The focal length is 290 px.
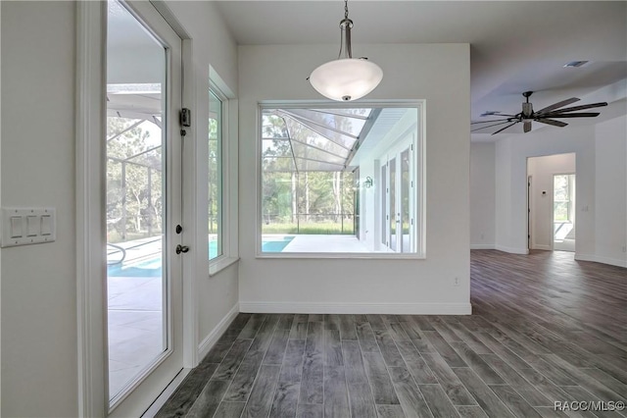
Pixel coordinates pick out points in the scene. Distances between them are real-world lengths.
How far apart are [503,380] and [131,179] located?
8.78 feet

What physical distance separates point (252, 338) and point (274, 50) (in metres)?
2.95

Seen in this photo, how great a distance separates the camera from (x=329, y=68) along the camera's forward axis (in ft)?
5.91

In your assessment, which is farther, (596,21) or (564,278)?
(564,278)

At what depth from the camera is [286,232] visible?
11.1 feet

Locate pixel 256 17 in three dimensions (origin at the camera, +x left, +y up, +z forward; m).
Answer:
(0.53, 1.77, 2.67)

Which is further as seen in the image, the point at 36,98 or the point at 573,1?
the point at 573,1

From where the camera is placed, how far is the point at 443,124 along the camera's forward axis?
3111 millimetres

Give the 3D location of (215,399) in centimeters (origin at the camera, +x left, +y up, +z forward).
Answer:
(60, -117, 177)

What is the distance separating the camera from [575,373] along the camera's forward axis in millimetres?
2045

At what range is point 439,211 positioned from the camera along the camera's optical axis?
10.3 feet

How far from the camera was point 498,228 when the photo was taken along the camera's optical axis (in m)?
8.05

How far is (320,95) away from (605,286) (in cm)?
500

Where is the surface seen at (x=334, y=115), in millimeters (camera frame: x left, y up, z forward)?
(-248, 1101, 3400)

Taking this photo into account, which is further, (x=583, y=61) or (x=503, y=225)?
(x=503, y=225)

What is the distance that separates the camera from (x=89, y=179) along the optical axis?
48.3 inches

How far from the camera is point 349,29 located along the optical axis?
1.85 m

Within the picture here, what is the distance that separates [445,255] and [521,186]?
5767 mm

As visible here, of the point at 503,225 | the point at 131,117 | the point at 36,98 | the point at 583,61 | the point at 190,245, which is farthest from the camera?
the point at 503,225

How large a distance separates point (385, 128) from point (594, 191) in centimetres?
558

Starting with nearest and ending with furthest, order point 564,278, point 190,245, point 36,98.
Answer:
point 36,98 < point 190,245 < point 564,278

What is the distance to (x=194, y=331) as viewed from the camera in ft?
6.95

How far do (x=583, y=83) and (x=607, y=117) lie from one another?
5.90 ft
